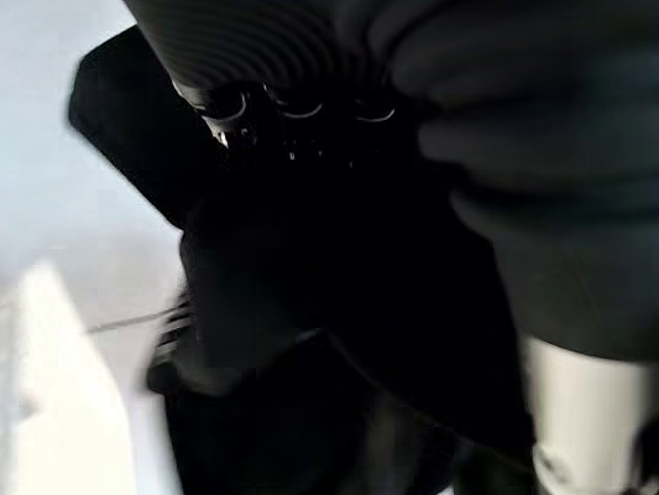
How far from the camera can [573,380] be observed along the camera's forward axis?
2.66 inches

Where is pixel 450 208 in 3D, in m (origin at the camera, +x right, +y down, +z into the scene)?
(0.034, -0.011, 0.107)

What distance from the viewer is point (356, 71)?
0.08 meters

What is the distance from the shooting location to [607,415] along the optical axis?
2.68 inches

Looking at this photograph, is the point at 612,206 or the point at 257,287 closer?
the point at 612,206

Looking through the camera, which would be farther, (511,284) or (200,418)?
(200,418)

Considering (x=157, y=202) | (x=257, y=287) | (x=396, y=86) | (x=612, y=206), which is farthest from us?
(x=157, y=202)

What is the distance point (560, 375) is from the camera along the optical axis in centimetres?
6.9

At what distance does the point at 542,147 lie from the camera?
51 millimetres

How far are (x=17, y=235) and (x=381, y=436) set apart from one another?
24.28 inches

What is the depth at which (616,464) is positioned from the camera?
74mm

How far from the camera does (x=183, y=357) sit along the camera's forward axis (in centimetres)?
12.2

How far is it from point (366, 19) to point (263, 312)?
0.08m

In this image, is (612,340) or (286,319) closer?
(612,340)

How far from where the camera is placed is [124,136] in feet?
0.43

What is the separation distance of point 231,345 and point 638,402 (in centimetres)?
9.6

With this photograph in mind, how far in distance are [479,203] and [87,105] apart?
0.412 ft

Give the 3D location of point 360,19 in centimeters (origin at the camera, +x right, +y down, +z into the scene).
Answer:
(0.5, -3.7, 6.3)

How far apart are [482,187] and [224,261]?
0.08 meters

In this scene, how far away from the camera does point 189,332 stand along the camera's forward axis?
12.1 cm

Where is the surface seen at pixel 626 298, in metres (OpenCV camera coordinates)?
(0.044, 0.008, 0.056)

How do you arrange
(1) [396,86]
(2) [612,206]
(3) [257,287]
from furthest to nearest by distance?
(3) [257,287] > (1) [396,86] > (2) [612,206]
